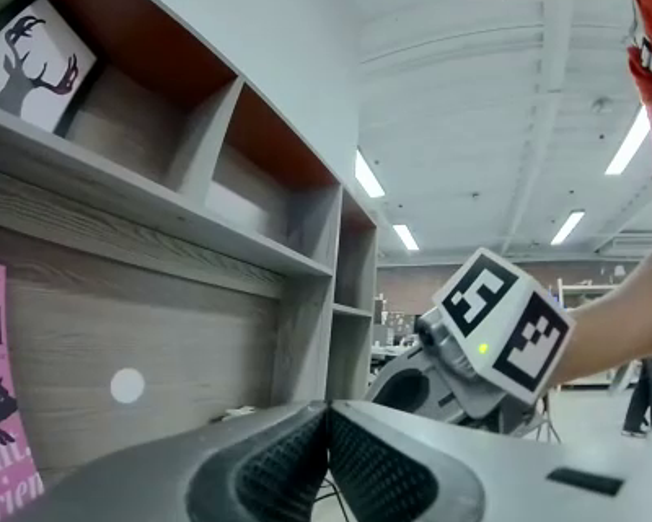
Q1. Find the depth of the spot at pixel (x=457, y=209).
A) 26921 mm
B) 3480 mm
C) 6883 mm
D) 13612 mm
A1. B)

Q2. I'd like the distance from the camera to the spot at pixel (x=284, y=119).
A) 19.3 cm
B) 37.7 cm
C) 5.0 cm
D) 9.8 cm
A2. B)

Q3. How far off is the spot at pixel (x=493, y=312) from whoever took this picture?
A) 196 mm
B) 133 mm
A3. B)

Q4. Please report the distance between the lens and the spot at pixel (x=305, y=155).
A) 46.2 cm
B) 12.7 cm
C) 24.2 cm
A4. A)

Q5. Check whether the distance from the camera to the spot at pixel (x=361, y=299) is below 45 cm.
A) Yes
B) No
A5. B)

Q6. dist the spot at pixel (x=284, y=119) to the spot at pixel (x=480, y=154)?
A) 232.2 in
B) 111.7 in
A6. B)

